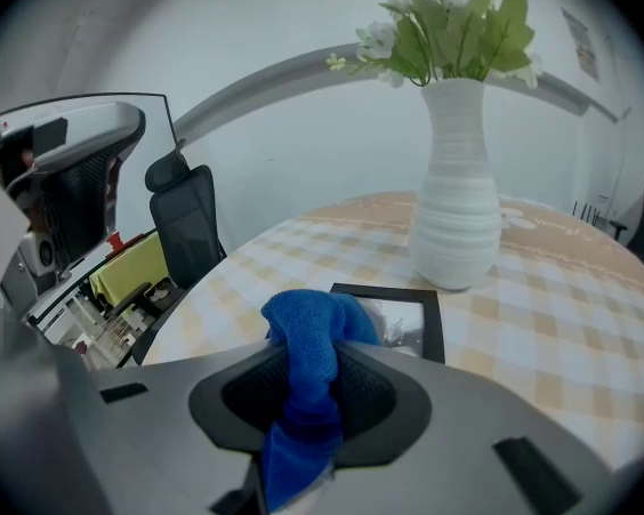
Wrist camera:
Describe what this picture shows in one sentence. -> A gripper holds a blue cloth over a table with a checked covering, where a black-framed item lies near a white vase of flowers, with an office chair in the background.
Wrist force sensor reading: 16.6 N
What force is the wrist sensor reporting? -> 16.6 N
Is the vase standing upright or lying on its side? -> Standing upright
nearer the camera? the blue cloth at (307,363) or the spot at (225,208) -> the blue cloth at (307,363)
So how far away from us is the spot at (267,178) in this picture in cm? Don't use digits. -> one hundred six centimetres
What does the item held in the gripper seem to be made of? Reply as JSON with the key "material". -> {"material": "fabric"}
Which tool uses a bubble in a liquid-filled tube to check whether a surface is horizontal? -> A spirit level
